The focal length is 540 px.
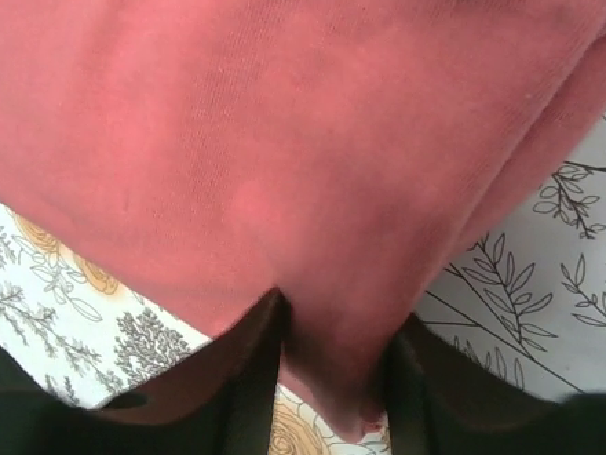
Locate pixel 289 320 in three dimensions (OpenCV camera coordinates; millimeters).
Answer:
(-3, 24, 141)

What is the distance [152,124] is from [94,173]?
29 mm

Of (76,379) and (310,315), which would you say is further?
(76,379)

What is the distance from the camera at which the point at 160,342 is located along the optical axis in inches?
8.73

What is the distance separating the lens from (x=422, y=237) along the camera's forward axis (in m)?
0.113

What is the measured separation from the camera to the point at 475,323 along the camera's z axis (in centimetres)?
13.7

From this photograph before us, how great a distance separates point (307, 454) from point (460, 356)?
118 mm

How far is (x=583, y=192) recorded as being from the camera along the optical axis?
0.112m

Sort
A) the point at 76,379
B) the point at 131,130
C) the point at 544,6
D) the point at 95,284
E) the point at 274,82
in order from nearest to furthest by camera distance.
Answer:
the point at 544,6, the point at 274,82, the point at 131,130, the point at 95,284, the point at 76,379

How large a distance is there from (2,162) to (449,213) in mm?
155

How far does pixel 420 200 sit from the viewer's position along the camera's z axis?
110 millimetres

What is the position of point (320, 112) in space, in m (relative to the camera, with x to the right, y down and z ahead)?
(0.004, -0.025, 0.118)

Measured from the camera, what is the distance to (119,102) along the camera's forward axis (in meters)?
0.149

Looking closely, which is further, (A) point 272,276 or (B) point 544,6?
(A) point 272,276

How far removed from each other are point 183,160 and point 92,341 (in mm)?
144

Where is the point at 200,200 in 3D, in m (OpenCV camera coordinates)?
(-0.027, -0.007, 0.145)

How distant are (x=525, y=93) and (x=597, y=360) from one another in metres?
0.068

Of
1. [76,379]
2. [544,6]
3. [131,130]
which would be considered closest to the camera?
[544,6]

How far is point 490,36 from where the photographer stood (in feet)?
0.308

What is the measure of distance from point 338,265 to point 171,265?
0.058 metres

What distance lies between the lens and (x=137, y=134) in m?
0.149

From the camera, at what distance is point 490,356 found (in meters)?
0.138
